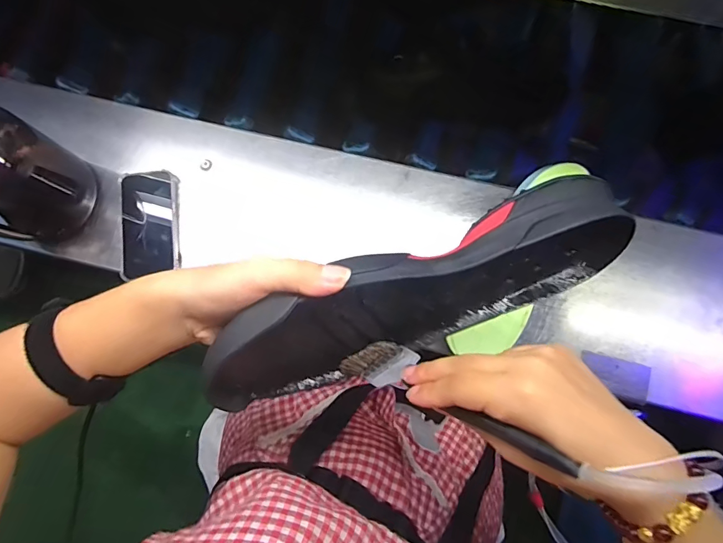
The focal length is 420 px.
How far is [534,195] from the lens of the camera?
286 mm

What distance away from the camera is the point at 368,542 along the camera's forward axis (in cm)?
31.6

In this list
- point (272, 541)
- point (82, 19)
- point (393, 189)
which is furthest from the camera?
point (82, 19)

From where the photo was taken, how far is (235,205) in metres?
0.596

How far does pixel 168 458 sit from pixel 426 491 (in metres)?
0.836

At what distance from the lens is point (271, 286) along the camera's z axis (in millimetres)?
235

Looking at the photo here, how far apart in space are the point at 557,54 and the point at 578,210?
520 millimetres

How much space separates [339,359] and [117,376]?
15.3 centimetres

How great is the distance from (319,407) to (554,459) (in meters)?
0.302

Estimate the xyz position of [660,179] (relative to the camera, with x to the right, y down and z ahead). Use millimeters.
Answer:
(483, -150, 708)

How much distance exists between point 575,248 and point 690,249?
1.218 ft

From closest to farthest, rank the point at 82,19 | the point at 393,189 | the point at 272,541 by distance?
the point at 272,541 < the point at 393,189 < the point at 82,19

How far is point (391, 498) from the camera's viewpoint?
16.30 inches

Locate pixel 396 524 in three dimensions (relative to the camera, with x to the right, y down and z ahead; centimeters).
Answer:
(3.2, 23.9, 40.3)

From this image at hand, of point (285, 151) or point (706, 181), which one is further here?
point (706, 181)

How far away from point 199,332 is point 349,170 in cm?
37.9

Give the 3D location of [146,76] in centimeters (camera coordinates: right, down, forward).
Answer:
(-35.0, -31.5, 67.6)

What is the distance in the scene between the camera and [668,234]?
58.7 cm

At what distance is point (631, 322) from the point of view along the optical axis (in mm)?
566

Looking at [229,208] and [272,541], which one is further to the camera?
[229,208]

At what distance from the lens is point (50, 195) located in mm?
561

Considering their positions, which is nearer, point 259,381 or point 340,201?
point 259,381

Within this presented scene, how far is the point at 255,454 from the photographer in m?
0.449
